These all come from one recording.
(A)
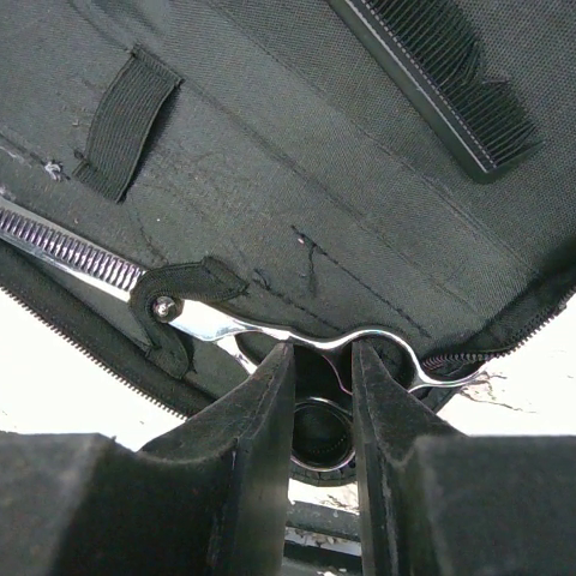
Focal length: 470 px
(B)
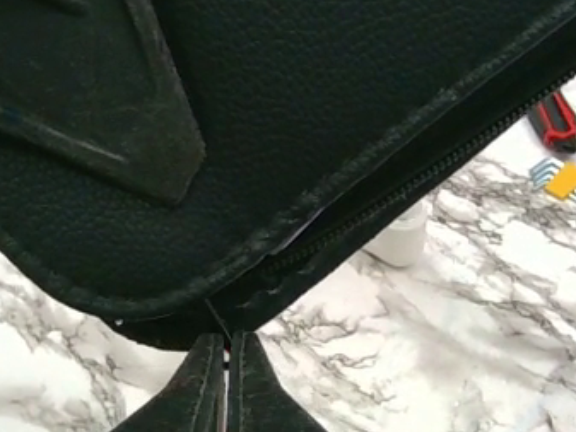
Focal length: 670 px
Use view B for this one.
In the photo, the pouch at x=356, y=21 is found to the right of the gripper.
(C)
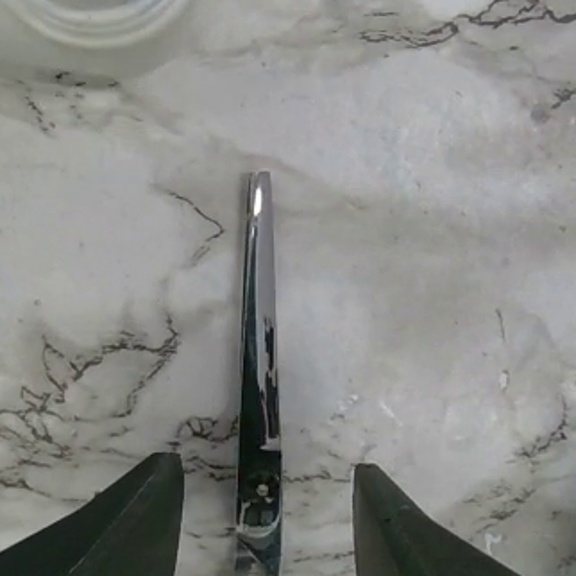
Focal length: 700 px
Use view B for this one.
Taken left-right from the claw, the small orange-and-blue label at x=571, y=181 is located 250 mm to the right.
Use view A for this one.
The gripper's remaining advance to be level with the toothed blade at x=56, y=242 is 28 mm.
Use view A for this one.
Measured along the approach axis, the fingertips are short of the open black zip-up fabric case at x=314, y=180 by 32 mm.
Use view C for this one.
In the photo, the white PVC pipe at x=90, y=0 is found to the left of the gripper.
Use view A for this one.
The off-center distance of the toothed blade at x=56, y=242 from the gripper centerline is 85 mm to the left.
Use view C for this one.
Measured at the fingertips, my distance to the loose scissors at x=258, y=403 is 25 mm.
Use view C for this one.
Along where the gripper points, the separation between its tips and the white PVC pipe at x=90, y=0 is 68 mm.
